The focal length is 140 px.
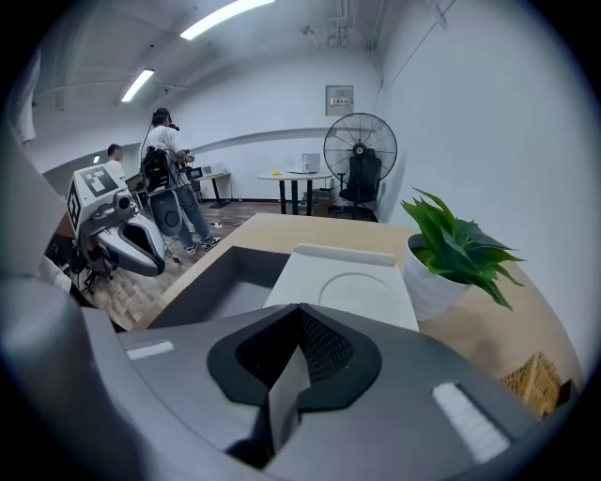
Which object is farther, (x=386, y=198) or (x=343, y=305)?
(x=386, y=198)

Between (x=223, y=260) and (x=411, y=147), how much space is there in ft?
5.50

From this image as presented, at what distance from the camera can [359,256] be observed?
16.9 centimetres

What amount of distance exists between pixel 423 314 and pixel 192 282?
307mm

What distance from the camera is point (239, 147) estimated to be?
2576 mm

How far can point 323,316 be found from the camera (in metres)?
0.09

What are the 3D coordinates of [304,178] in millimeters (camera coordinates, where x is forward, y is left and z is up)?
(1433, -36, 604)

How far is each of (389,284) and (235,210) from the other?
3096 millimetres

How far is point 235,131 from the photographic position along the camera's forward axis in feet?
7.87

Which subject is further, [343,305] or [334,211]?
[334,211]

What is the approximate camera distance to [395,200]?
1.44 meters

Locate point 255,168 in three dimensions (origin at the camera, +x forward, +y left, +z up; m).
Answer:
(2.758, 0.959, 1.430)

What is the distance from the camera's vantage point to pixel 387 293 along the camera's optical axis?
125mm

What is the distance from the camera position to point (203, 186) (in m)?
3.33

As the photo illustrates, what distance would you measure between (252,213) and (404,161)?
97.72 inches

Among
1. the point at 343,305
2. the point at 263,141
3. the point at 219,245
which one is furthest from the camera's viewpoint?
the point at 263,141

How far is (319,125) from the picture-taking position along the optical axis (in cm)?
204.4

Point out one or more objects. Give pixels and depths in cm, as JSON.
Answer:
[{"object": "box lid", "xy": [345, 283], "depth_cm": 14.3}]
